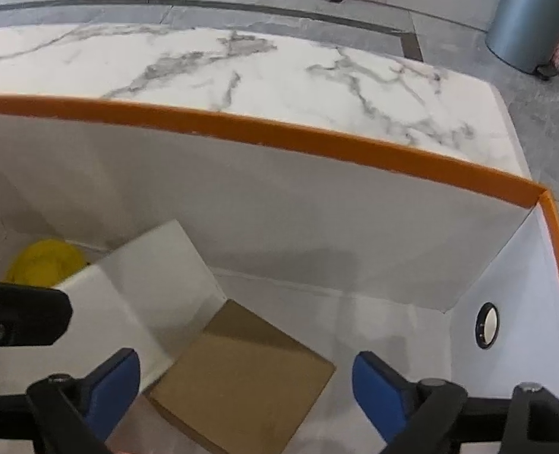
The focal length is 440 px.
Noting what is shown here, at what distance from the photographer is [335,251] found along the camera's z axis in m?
0.223

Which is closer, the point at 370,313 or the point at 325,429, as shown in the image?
the point at 325,429

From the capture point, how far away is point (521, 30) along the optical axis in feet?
3.987

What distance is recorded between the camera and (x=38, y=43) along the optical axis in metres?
0.409

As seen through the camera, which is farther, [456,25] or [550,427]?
[456,25]

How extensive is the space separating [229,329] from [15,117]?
0.140 meters

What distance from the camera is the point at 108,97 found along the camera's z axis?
0.354 metres

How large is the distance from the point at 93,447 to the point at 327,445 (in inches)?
6.65

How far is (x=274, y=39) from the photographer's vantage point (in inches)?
16.90

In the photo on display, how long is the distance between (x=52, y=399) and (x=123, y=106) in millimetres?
129

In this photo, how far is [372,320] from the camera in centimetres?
24.6

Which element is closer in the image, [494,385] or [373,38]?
[494,385]

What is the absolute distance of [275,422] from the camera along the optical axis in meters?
0.167

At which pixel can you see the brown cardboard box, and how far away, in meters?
(248,387), 0.175 meters

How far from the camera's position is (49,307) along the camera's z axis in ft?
0.366

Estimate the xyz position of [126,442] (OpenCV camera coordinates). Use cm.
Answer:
(-7.3, 10.4, 18.9)

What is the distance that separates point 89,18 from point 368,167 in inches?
55.60

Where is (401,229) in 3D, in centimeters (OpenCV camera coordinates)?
(5.7, 0.1, 20.3)
